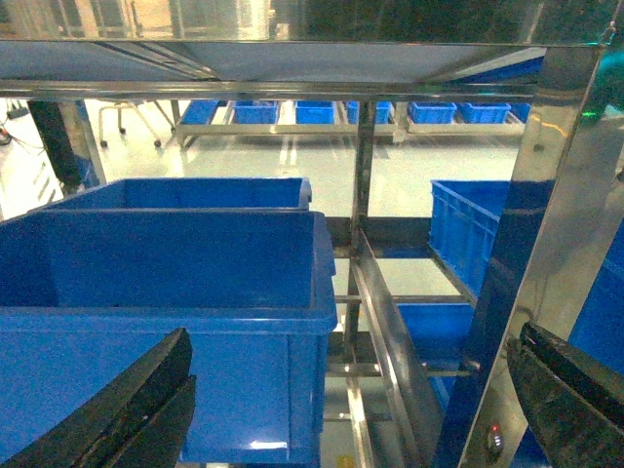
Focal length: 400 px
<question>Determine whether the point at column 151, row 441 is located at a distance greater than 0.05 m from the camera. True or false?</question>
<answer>true</answer>
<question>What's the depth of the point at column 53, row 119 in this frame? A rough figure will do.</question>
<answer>Roughly 86 cm.</answer>
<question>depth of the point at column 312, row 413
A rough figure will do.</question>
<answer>The point at column 312, row 413 sits about 36 cm away.</answer>
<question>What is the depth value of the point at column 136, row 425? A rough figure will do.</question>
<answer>Maybe 7 cm.</answer>
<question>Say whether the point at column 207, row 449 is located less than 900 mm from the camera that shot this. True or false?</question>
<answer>true</answer>
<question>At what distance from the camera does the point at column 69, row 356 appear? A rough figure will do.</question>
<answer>It's about 32 cm away.</answer>
